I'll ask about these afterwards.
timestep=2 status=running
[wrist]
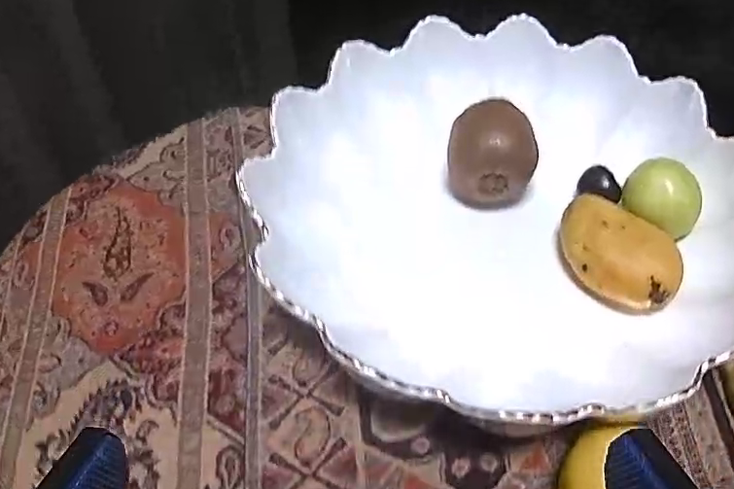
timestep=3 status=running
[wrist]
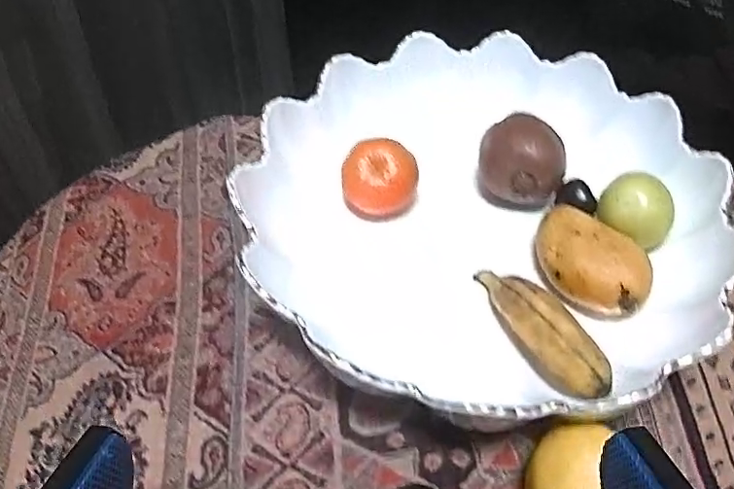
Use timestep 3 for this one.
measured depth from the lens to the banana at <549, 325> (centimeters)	28.0
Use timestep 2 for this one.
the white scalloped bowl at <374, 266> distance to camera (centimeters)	33.0
